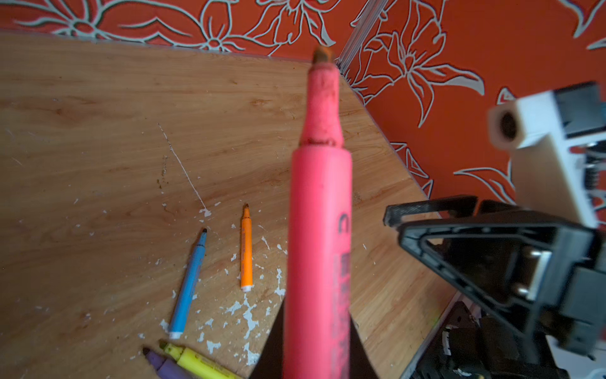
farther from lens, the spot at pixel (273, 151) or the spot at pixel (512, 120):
The spot at pixel (273, 151)
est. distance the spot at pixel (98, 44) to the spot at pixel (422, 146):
80 centimeters
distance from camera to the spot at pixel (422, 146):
66 centimeters
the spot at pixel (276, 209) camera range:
38 centimeters
